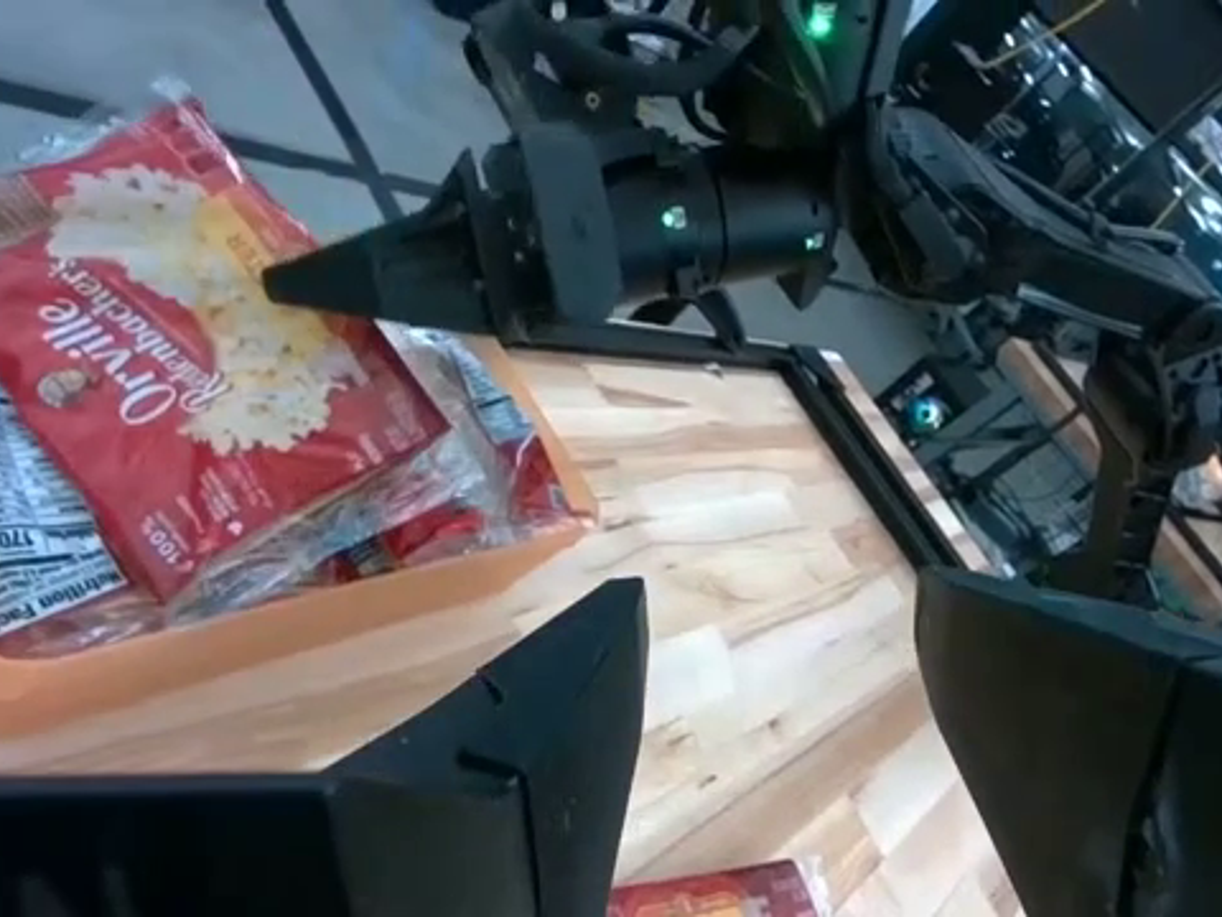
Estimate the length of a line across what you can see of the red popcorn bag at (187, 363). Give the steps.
True span ~ 17.0 cm
Edges: (41, 166), (327, 553)
Span in pixels = sqrt((327 - 41)**2 + (553 - 166)**2) = 481 px
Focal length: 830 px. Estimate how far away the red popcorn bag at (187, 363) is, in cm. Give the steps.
Depth = focal length * true span / span in pixels = 830 * 17.0 / 481 = 29.3 cm
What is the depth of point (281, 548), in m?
0.28
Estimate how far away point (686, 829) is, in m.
0.43
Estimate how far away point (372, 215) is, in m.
2.01
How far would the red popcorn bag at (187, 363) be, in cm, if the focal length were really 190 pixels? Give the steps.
Depth = focal length * true span / span in pixels = 190 * 17.0 / 481 = 6.7 cm
